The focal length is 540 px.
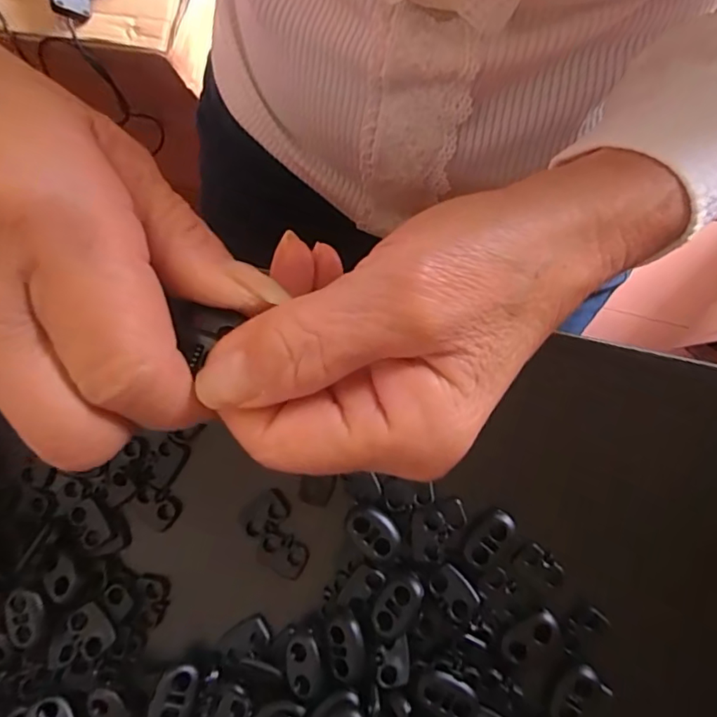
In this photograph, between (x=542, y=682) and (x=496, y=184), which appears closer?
(x=542, y=682)

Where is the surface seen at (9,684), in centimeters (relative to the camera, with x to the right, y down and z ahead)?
(-12.4, 11.6, 21.0)

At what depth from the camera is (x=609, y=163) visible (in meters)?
0.149

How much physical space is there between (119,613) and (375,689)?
0.095 metres

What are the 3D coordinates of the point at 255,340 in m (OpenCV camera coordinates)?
(-0.024, -0.005, 0.130)

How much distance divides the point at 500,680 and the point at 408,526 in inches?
2.28

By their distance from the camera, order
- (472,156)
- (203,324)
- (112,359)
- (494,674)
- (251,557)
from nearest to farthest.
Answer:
(112,359) < (203,324) < (494,674) < (251,557) < (472,156)

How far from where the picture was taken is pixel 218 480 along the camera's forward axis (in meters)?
0.210

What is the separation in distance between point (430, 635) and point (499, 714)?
33 millimetres

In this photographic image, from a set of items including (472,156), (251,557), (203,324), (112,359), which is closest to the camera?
(112,359)

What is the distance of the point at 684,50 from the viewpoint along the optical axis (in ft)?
0.562

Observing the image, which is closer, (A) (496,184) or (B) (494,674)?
(B) (494,674)

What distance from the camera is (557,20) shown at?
0.216 m

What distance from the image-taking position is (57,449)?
13.2 cm

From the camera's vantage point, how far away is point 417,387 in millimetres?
128

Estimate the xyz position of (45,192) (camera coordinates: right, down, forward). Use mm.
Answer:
(-63, -34, 113)

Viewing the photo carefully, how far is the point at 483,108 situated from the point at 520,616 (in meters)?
0.224

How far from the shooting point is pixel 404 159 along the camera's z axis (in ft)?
0.917

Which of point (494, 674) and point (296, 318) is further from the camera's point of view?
point (494, 674)

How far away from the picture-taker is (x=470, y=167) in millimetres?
278

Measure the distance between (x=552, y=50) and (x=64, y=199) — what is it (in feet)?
0.678

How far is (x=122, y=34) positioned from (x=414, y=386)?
55.5 cm

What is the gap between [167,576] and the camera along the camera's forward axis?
21.4 cm
